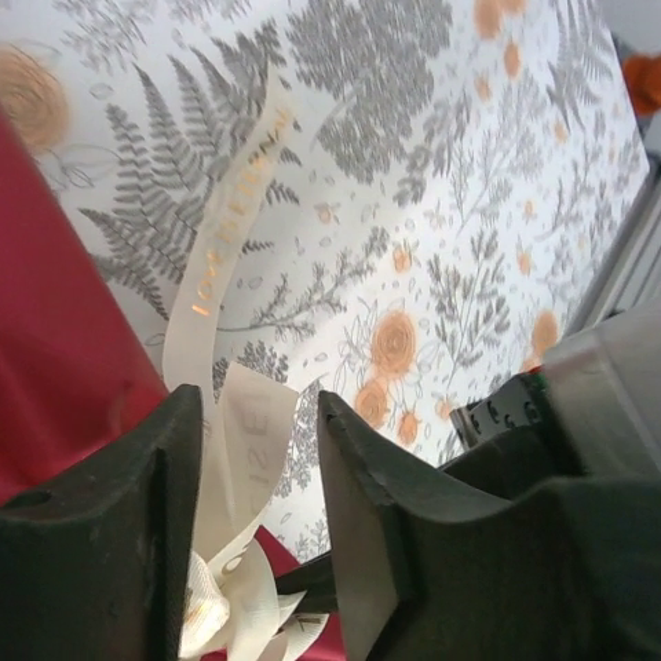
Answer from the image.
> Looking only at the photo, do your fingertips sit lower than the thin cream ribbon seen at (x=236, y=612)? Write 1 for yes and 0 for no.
0
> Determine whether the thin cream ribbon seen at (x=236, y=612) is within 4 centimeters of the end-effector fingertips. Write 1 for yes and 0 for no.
0
